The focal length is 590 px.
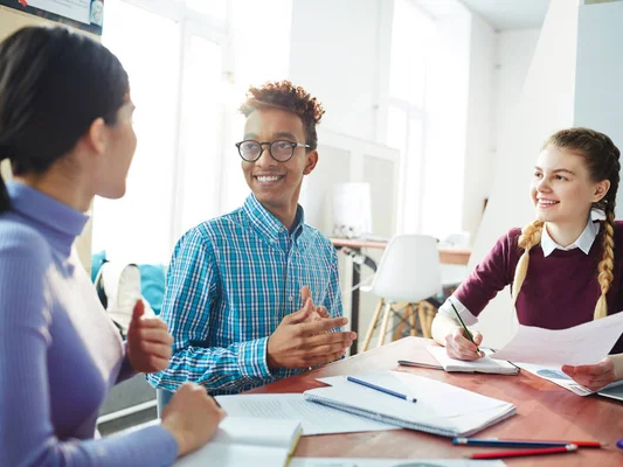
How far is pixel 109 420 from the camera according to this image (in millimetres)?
2863

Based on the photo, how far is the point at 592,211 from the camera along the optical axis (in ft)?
5.40

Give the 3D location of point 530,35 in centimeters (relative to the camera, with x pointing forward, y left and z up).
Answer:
(816, -303, 275)

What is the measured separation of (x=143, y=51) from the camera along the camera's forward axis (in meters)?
3.83

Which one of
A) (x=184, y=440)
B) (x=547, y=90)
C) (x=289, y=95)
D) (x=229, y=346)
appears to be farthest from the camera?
(x=547, y=90)

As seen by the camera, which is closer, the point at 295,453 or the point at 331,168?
the point at 295,453

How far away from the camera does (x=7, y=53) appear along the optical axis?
26.8 inches

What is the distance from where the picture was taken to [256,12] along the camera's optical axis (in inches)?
174

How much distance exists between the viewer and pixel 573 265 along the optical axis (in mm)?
1601

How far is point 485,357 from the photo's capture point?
135cm

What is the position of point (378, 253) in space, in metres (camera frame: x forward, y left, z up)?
(5.05, -0.57, -0.17)

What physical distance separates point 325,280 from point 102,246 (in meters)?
2.38

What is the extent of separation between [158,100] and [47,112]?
3444mm

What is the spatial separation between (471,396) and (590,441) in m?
0.22

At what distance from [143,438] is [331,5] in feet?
15.4

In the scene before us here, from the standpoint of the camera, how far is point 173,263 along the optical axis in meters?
1.34

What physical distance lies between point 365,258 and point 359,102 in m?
1.85

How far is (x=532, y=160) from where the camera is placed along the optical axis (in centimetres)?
254

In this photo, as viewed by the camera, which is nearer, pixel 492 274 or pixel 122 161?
pixel 122 161

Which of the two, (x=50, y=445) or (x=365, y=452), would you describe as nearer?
(x=50, y=445)

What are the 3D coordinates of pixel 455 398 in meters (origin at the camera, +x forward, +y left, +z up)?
(1.00, -0.25, -0.28)

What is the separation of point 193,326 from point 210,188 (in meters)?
3.26

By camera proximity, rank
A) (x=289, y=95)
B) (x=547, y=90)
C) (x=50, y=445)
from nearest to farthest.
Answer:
1. (x=50, y=445)
2. (x=289, y=95)
3. (x=547, y=90)
